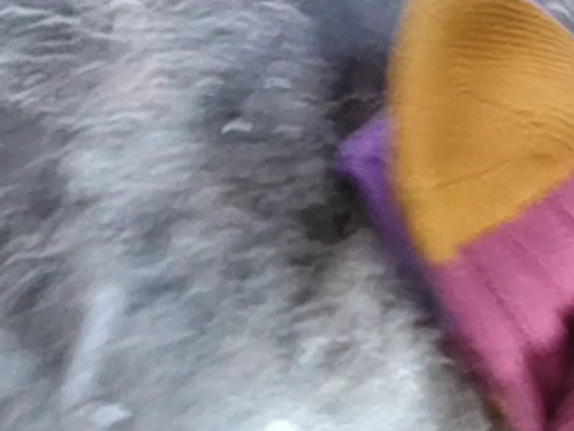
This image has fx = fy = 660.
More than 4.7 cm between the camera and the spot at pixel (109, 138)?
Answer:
yes
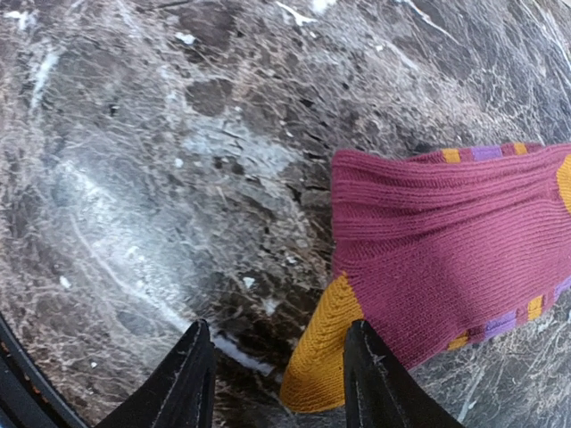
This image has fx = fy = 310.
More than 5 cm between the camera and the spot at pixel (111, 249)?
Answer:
yes
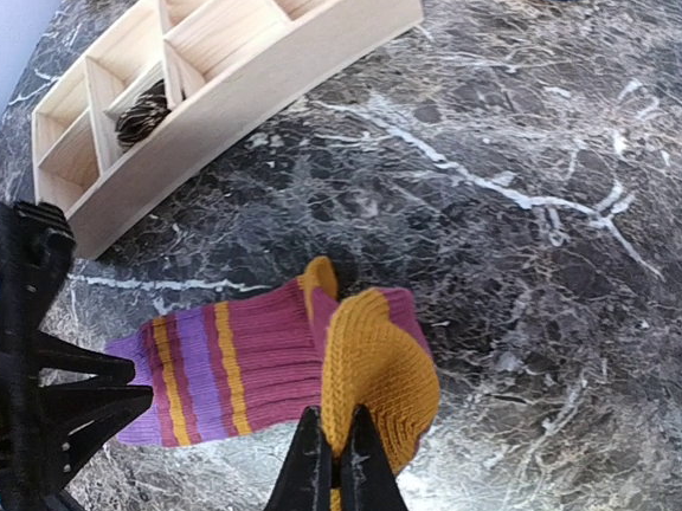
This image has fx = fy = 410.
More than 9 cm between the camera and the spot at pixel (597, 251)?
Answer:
yes
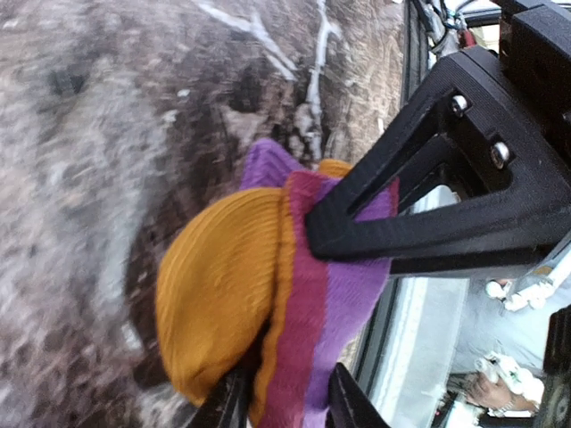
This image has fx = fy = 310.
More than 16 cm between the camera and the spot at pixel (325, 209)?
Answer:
no
